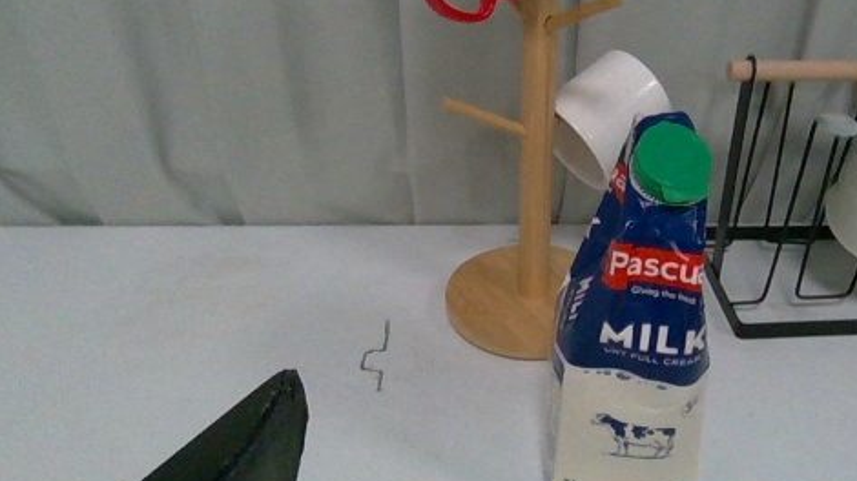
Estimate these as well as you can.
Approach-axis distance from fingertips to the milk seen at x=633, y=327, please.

15.7 centimeters

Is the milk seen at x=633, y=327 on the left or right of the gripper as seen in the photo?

Right

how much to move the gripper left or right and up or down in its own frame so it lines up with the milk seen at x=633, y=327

Right 3.6 centimeters, down 11.3 centimeters

